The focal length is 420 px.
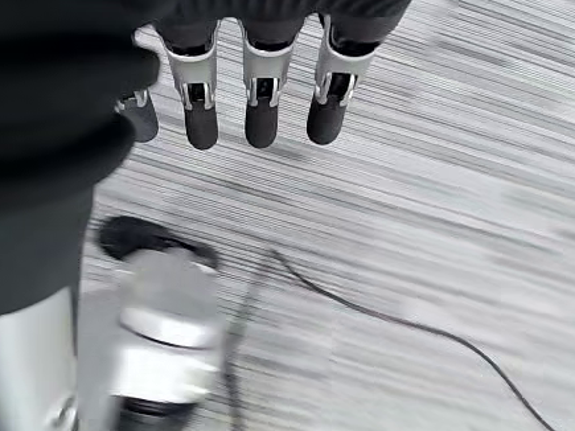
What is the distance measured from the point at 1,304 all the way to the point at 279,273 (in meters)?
0.565

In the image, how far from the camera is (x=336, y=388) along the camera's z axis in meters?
0.630

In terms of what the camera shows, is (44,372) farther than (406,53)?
No

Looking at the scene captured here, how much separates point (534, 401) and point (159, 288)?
0.665 m

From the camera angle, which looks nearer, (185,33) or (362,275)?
(185,33)

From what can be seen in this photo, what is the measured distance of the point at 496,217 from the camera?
0.693m

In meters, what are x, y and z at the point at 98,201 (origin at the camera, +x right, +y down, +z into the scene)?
(-0.271, -0.020, 0.565)

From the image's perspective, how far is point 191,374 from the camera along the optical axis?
0.285 m

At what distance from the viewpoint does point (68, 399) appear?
0.270 feet

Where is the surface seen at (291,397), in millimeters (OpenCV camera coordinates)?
(5, 269, 615)

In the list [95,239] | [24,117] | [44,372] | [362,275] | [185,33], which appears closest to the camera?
[24,117]

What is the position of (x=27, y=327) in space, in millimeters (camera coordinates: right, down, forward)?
(-43, 19, 63)

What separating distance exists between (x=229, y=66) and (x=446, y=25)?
33.7cm

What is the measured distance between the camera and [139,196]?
57.9 centimetres

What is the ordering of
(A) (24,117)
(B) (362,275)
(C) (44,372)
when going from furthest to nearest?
(B) (362,275) → (C) (44,372) → (A) (24,117)

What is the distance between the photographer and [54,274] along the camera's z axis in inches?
2.48

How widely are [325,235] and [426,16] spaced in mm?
366

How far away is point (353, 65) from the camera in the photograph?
0.506 feet

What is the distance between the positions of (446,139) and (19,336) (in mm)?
690

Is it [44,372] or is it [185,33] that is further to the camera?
[185,33]

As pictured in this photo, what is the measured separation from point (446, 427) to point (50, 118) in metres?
0.751

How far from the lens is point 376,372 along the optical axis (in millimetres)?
644

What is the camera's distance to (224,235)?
0.602 metres
